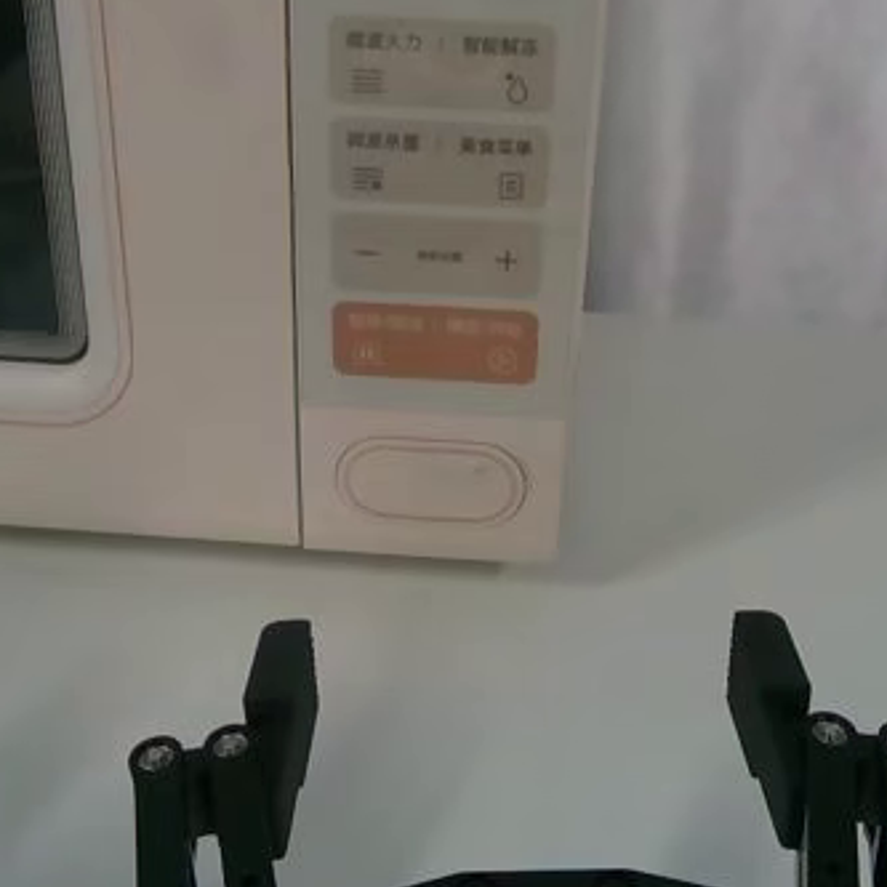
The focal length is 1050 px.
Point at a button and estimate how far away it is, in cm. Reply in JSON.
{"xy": [395, 478], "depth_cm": 32.1}
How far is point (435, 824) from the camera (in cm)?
25.7
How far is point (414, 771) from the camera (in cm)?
27.2
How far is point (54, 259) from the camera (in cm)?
30.4
